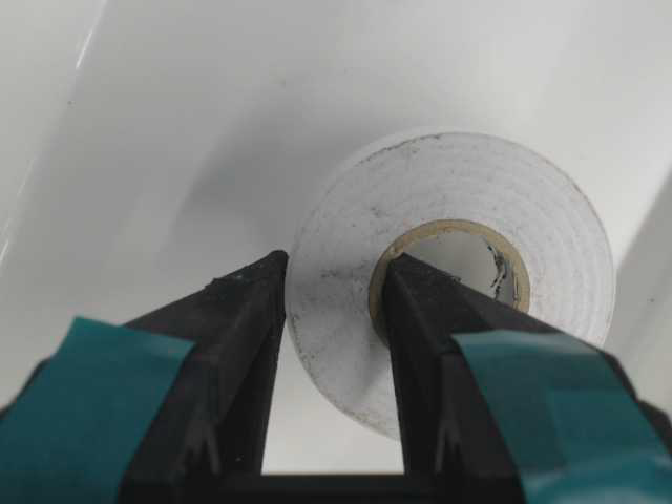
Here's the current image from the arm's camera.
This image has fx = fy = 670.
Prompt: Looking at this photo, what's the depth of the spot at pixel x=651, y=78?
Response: About 18.1 cm.

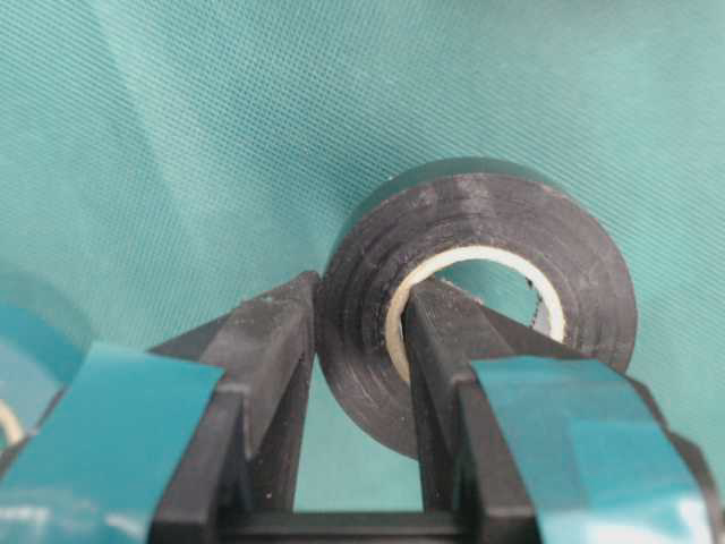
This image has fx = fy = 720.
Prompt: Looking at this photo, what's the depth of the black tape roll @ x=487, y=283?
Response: About 19.5 cm.

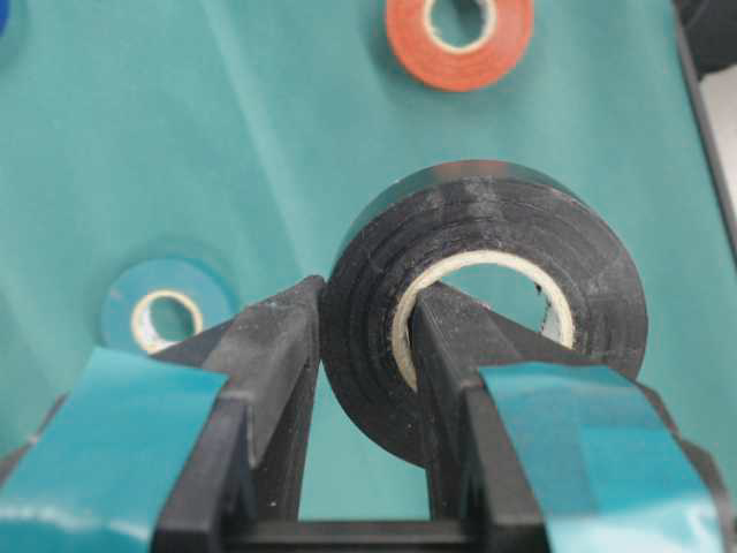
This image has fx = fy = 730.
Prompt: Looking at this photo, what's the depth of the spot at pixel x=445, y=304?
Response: About 13.4 cm.

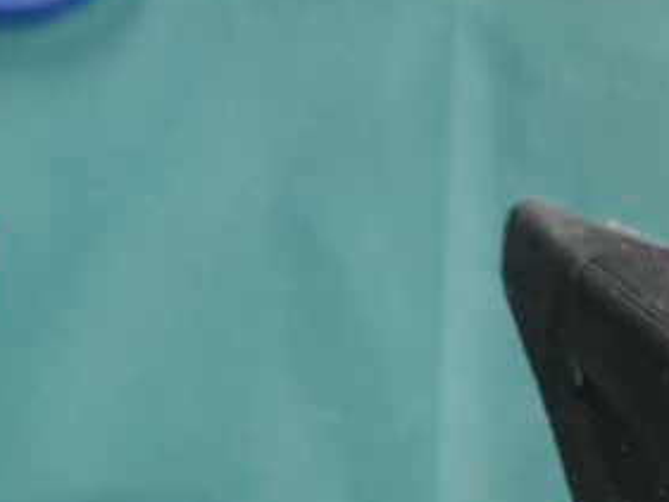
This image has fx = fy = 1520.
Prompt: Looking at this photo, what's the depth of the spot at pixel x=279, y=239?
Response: About 41.5 cm.

